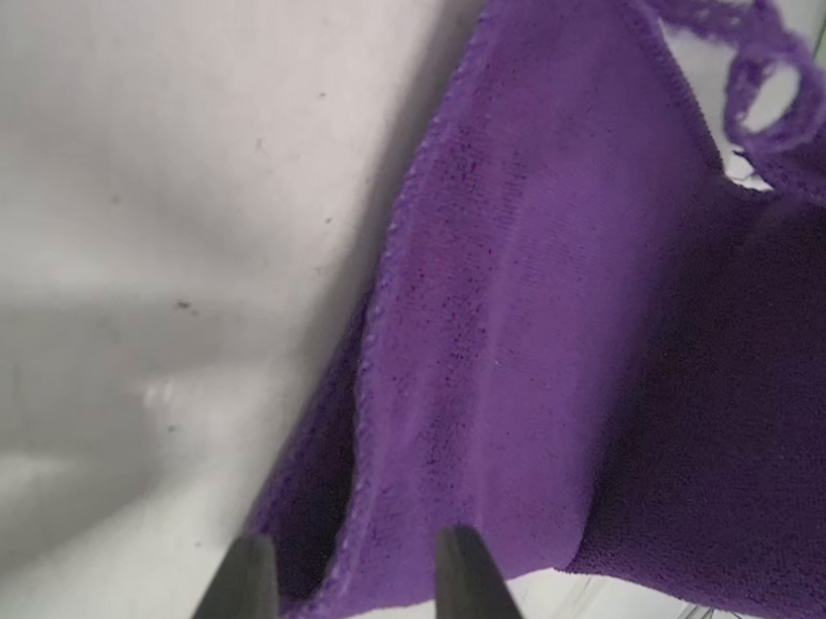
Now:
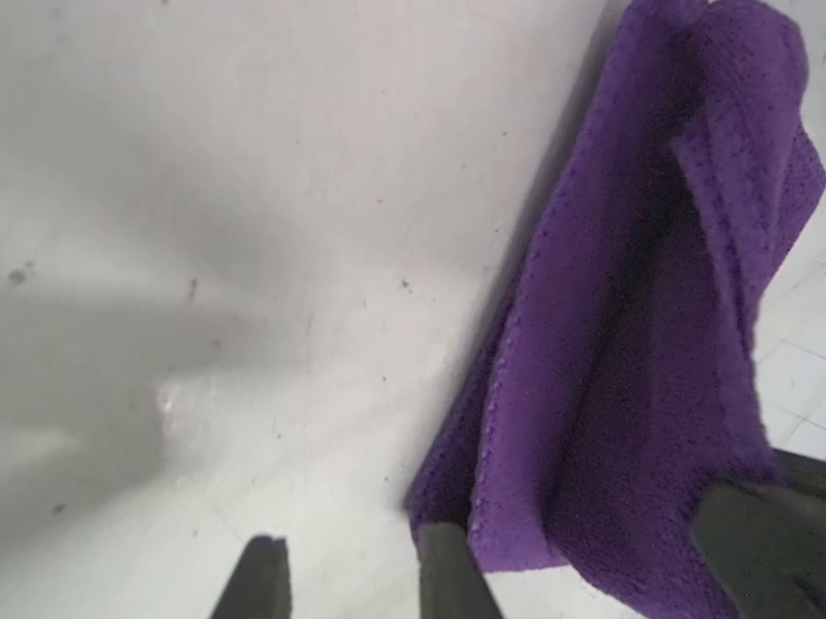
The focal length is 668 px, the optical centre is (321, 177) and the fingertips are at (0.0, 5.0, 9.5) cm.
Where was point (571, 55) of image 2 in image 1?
out of view
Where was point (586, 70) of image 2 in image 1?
[451, 12]
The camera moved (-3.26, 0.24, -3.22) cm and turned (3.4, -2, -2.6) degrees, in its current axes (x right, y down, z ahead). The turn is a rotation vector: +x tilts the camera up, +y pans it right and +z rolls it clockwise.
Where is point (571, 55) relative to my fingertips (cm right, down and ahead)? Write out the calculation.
In image 1: out of view, so can't triangulate
Depth by eye ≈ 14.3 cm
Right of the camera = (x - centre x) · depth / focal length = (571 - 321) · 14.3 / 668 = 5.4 cm
Down from the camera = (y - centre y) · depth / focal length = (55 - 177) · 14.3 / 668 = -2.6 cm
From the fingertips = (right, down, depth) - fingertips = (5.4, -2.6, 14.3) - (0.0, 5.0, 9.5) = (5.4, -7.6, 4.8) cm
Between the fingers? no
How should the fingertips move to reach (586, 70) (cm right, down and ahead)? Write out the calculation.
In image 1: (451, 12)
Lens distortion: small
Without the rotation = (451, 12) rotated by (-3.4, 2, 2.6) degrees = (480, 59)
Disparity in x = 480 - 586 = -106 px
Pixels from centre = 480 - 321 = 159 px
Depth = (focal length · move right - pixels from centre · move ahead) / disparity = (668 · (-3.26) - 159 · (-3.22)) / (-106) = (-2177.68 - (-511.98)) / (-106) = -1665.7 / (-106) = 15.7 cm
Right of the camera = (x - centre x) · depth / focal length = (586 - 321) · 15.7 / 668 = 6.2 cm
Down from the camera = (y - centre y) · depth / focal length = (70 - 177) · 15.7 / 668 = -2.5 cm
From the fingertips = (right, down, depth) - fingertips = (6.2, -2.5, 15.7) - (0.0, 5.0, 9.5) = (6.2, -7.5, 6.2) cm
Between the fingers? no
